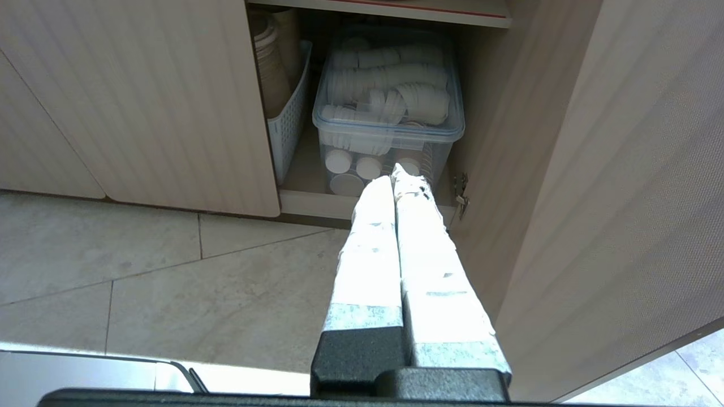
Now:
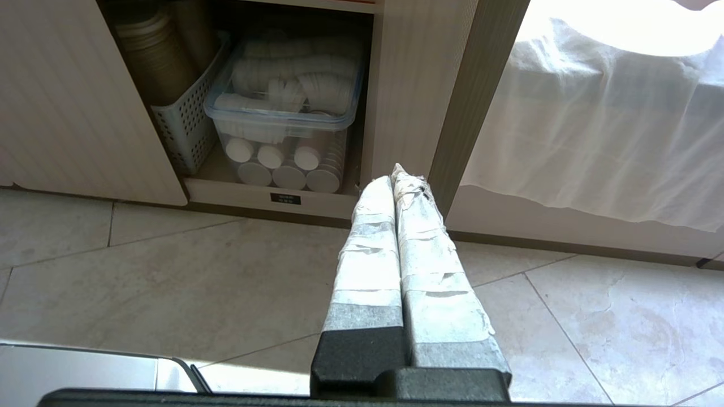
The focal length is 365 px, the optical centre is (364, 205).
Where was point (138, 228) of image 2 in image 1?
[228, 239]
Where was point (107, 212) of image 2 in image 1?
[194, 223]
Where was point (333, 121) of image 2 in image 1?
[445, 133]
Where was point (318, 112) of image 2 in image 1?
[412, 122]
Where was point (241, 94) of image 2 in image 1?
[342, 105]
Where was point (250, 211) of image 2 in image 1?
[337, 221]
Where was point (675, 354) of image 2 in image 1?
out of view
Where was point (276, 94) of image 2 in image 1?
[378, 105]
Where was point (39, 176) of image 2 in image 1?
[133, 189]
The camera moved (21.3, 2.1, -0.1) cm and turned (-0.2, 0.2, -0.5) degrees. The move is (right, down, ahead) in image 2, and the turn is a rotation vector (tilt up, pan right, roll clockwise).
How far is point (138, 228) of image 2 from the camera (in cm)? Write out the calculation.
Match in image 1: (228, 239)
Lens distortion: small
Without the rotation = (228, 239) rotated by (0.2, -0.2, 0.5) degrees = (226, 237)
Shift in x = 226 - 138 = 88 px
Pixels from centre = 226 - 364 = -138 px
Depth = (focal length * move right - pixels from centre * move ahead) / shift = (365 * 21.3 - (-138) * (-0.1)) / 88 = (7774.5 - 13.8) / 88 = 7760.7 / 88 = 88.2 cm
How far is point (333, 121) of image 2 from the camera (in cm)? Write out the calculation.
Match in image 1: (445, 133)
Lens distortion: small
Without the rotation = (445, 133) rotated by (0.2, -0.2, 0.5) degrees = (444, 132)
Shift in x = 444 - 333 = 111 px
Pixels from centre = 444 - 364 = 80 px
Depth = (focal length * move right - pixels from centre * move ahead) / shift = (365 * 21.3 - 80 * (-0.1)) / 111 = (7774.5 - (-8)) / 111 = 7782.5 / 111 = 70.1 cm
